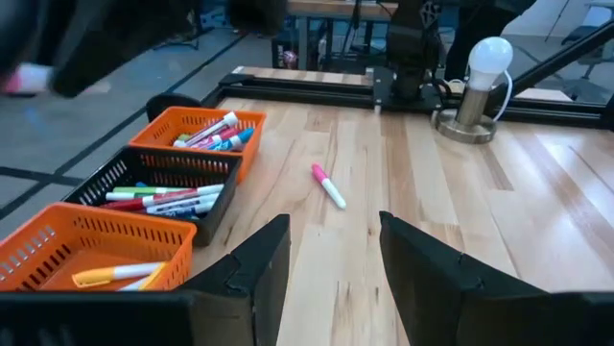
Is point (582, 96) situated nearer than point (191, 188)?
No

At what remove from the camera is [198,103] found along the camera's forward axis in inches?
20.89

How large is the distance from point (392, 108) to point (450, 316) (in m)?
0.56

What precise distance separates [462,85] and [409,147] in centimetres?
26.8

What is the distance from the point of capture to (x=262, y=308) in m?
0.07

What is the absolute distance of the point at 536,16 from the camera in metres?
3.71

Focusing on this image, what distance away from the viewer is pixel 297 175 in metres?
0.43

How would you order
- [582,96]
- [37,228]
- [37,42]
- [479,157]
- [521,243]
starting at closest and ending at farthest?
1. [37,42]
2. [37,228]
3. [521,243]
4. [479,157]
5. [582,96]

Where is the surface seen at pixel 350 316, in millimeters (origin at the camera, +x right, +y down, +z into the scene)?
(36, 123, 271)

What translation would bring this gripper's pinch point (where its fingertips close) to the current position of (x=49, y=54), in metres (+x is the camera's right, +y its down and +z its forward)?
(-0.141, -0.080, 0.045)

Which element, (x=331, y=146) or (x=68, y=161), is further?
(x=68, y=161)

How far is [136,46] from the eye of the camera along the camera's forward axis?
0.18 meters

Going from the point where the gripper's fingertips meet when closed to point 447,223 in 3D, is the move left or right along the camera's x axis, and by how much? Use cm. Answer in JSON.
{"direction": "right", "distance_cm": 15.2}

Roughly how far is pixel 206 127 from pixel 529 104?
23.23 inches

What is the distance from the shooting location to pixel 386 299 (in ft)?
0.93

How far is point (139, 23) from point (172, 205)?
0.22 metres

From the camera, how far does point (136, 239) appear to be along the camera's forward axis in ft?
0.97

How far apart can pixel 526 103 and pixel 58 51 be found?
70.0cm

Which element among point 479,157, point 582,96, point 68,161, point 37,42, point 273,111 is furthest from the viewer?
point 582,96

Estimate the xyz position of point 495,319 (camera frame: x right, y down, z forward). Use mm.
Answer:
(31, 24, 51)

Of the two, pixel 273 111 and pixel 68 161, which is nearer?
pixel 273 111

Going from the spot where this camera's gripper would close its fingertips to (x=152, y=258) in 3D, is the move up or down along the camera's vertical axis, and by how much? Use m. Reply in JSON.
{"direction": "down", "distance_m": 0.062}

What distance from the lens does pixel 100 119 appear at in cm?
232.5

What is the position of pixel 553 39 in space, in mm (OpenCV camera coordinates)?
(3012, -1676, 3790)

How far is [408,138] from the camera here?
51.7cm

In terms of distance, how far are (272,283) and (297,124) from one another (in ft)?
1.60

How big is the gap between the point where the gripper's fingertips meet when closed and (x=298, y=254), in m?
0.22
